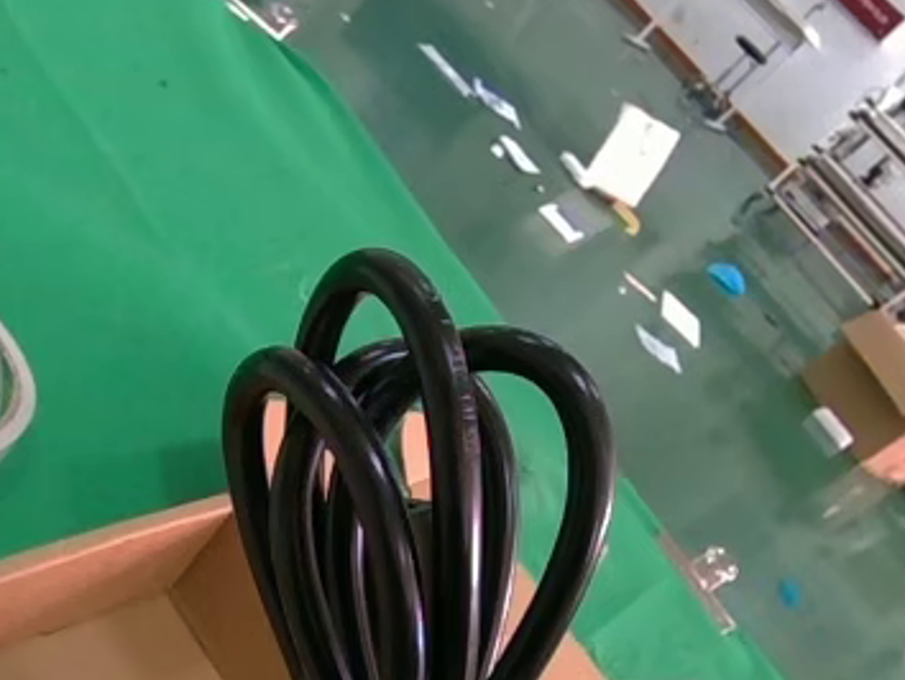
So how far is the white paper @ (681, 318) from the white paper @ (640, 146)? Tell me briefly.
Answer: approx 66.9cm
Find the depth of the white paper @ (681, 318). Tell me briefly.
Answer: Estimated at 382.4cm.
